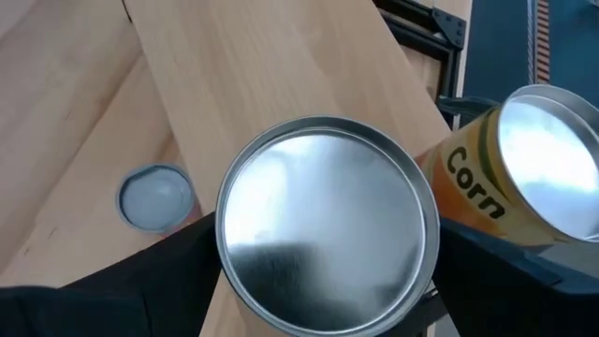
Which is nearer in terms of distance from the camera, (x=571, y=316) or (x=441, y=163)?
(x=571, y=316)

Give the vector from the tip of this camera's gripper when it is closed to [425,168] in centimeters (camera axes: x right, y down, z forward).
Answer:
(6.2, -1.9, 6.2)

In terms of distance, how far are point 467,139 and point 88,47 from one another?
416 millimetres

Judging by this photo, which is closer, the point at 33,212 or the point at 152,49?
the point at 152,49

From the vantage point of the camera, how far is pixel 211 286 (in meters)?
0.093

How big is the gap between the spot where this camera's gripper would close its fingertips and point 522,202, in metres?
0.075

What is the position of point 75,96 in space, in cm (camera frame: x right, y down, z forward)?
(-24.7, -8.2, 33.9)

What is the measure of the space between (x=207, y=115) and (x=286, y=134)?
0.419 ft

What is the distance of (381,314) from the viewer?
85 mm

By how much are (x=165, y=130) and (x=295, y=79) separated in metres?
0.190

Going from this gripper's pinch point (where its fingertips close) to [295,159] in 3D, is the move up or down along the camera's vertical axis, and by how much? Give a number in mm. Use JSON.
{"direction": "up", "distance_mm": 22}

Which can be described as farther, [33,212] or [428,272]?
[33,212]

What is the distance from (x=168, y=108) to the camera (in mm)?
204

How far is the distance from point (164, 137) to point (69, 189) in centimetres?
10.5

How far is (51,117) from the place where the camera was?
1.070 ft

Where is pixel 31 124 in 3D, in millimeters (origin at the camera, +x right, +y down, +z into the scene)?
(-279, -49, 320)

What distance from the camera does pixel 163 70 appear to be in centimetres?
21.2

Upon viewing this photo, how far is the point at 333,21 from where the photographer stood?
257 mm

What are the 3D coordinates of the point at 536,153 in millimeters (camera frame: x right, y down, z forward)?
(97, -7, 123)

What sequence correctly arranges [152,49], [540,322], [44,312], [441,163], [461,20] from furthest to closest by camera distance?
[461,20]
[152,49]
[441,163]
[540,322]
[44,312]

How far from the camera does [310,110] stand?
22.5cm

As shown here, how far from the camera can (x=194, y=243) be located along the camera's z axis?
0.264 feet

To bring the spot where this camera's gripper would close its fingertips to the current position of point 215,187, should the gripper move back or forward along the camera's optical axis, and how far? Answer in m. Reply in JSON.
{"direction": "forward", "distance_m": 0.083}

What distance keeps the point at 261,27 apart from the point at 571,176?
0.707ft

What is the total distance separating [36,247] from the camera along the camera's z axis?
28.5cm

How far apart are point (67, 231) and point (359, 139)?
31.9 cm

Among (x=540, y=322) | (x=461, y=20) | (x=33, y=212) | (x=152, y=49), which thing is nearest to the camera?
(x=540, y=322)
